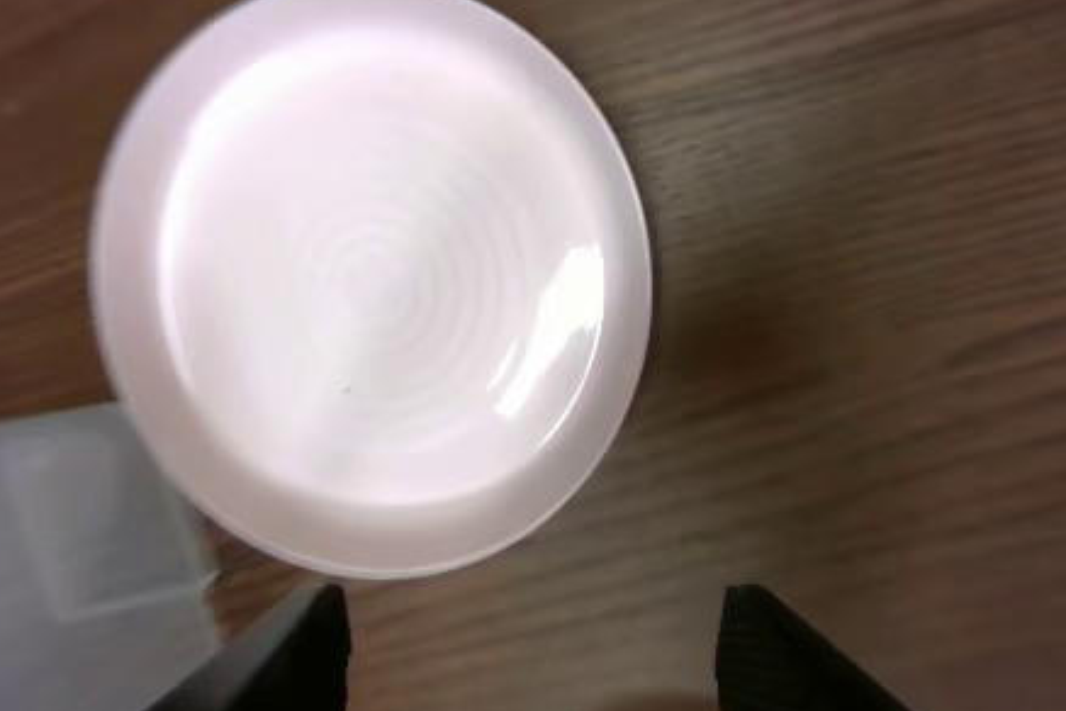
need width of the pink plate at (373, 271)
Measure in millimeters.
My estimate is 191 millimeters.
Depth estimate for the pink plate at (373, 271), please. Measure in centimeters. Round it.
Roughly 26 centimeters.
